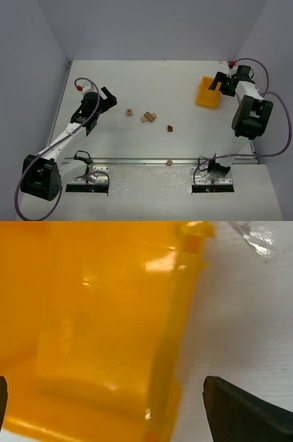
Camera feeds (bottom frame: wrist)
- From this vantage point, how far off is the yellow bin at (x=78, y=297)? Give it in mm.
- about 228mm
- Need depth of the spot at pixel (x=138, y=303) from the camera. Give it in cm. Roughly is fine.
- about 22cm
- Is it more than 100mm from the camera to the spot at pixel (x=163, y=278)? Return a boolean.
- true
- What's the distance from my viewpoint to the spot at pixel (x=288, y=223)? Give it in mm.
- about 200mm
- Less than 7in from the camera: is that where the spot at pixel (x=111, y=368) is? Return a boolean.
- false
